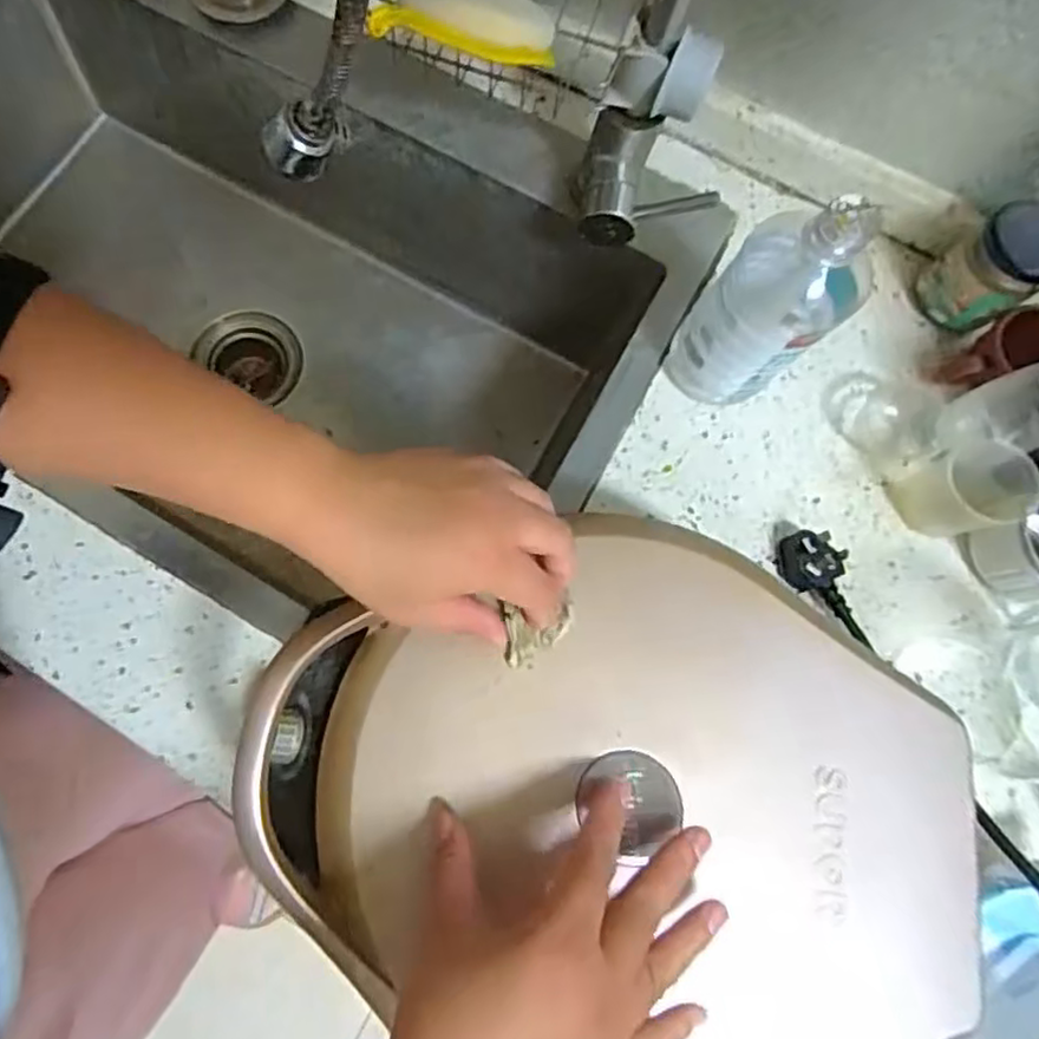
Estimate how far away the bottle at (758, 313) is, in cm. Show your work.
Opposite edges: (871, 203), (681, 393)
True size ≈ 16.4 cm
Apparent size = √((871 - 681)² + (393 - 203)²) = 269 px
Focal length ≈ 740 px
Distance = focal length · true size / apparent size = 740 · 16.4 / 269 = 45.1 cm
